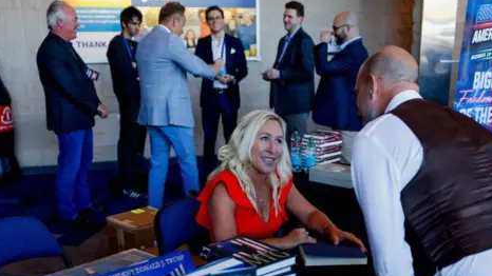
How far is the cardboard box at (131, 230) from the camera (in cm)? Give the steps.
Opposite edges: (105, 229), (154, 229)
Actual size ≈ 28.7 cm
Size in pixels = 154 - 105 = 49 px
Focal length ≈ 540 px
Distance = focal length × actual size / size in pixels = 540 × 28.7 / 49 = 316.3 cm
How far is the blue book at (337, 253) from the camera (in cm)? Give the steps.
Opposite edges: (300, 254), (364, 252)
Actual size ≈ 21.6 cm
Size in pixels = √((364 - 300)² + (254 - 252)²) = 64 px
Distance = focal length × actual size / size in pixels = 540 × 21.6 / 64 = 182.2 cm
